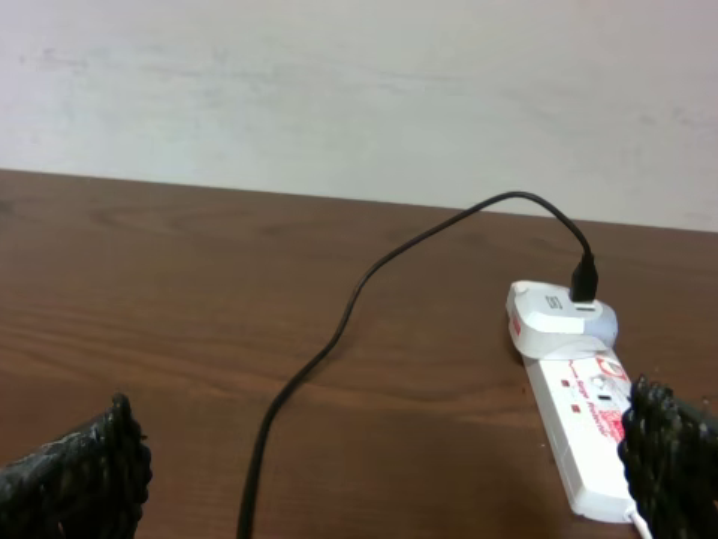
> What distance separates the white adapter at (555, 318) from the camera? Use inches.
~12.8 inches
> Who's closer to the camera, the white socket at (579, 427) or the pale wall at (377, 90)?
the white socket
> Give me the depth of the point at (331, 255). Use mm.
~496 millimetres
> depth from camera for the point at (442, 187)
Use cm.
~60.8 centimetres
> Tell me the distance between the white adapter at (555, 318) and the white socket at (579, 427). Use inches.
~3.0 inches
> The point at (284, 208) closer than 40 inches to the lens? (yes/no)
yes
